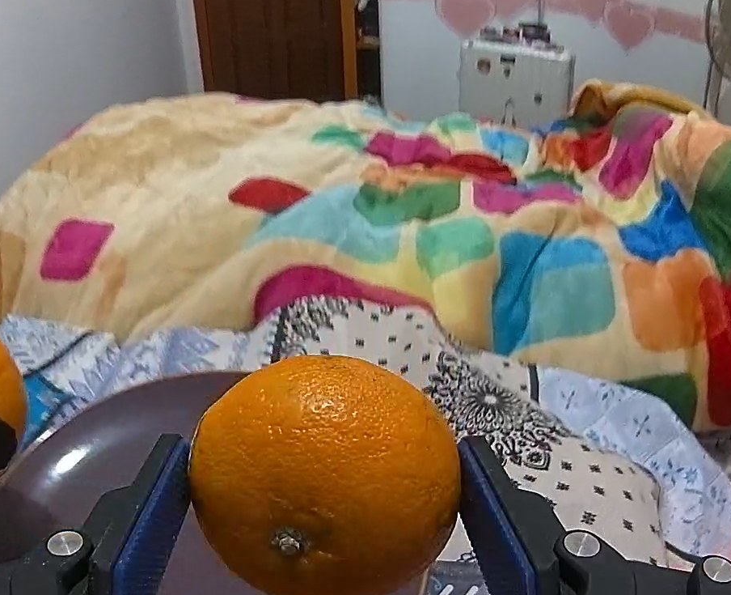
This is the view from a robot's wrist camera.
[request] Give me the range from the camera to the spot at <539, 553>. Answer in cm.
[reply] About 7.2 centimeters
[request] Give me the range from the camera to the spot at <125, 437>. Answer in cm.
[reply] About 22.6 centimeters
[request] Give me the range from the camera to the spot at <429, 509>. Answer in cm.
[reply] About 9.5 centimeters
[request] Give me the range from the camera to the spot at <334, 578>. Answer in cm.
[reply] About 9.0 centimeters
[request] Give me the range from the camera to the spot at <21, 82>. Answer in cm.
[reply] About 127.8 centimeters
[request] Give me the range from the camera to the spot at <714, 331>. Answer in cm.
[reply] About 37.5 centimeters
